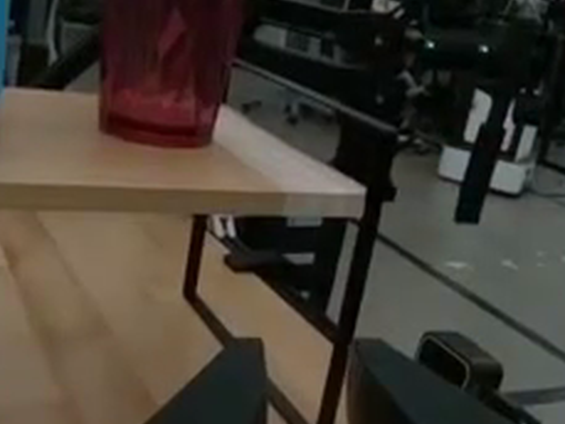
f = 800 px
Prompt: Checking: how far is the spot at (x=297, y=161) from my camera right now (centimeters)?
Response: 43.8

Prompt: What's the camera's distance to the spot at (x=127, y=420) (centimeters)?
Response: 43.2

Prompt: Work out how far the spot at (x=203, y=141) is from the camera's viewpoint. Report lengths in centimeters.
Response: 43.1

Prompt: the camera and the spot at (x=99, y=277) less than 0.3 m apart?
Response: Nope.

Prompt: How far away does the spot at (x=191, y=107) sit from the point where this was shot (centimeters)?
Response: 41.5

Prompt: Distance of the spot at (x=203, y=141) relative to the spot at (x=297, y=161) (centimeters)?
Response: 5.2

